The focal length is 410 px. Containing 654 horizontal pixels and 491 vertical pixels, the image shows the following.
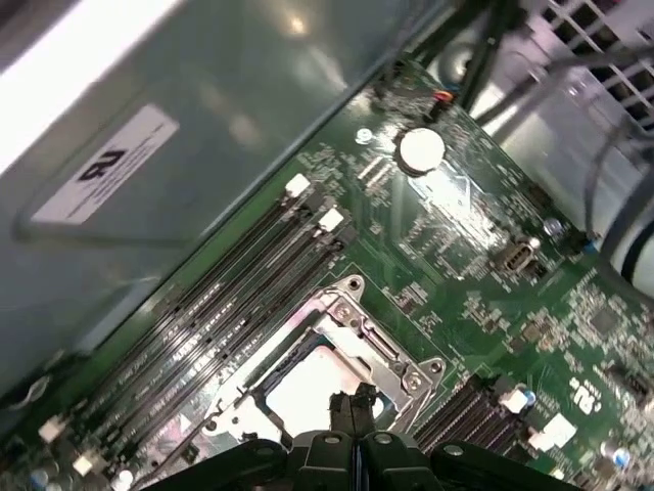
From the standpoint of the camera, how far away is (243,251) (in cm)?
18.8

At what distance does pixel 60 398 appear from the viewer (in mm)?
188

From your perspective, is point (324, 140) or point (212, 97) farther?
point (324, 140)

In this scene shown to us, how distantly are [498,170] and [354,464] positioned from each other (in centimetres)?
15.2

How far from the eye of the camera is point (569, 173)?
0.690 ft

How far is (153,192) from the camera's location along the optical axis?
0.11 metres

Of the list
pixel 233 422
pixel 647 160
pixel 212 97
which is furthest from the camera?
pixel 647 160

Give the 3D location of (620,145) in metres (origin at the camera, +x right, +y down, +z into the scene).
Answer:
(0.156, -0.055, 0.211)

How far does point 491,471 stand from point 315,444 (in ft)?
0.14

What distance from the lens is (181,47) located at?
6.8cm

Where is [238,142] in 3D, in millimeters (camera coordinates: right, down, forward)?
(-28, -34, 128)

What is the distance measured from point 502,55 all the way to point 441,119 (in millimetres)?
59

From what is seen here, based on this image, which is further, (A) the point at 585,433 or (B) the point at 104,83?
(A) the point at 585,433

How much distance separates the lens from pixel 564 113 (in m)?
0.21

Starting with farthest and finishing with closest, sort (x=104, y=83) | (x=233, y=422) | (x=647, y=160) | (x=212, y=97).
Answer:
1. (x=647, y=160)
2. (x=233, y=422)
3. (x=212, y=97)
4. (x=104, y=83)

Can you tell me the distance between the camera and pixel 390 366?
0.622ft

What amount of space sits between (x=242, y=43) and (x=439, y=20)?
0.16m

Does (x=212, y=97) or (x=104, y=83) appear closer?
(x=104, y=83)

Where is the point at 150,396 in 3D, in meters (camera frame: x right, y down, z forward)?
(-0.082, 0.068, 0.188)

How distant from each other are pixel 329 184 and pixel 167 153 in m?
0.10

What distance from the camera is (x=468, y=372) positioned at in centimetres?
19.5

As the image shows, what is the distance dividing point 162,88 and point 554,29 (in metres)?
0.21

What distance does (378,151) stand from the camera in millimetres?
193
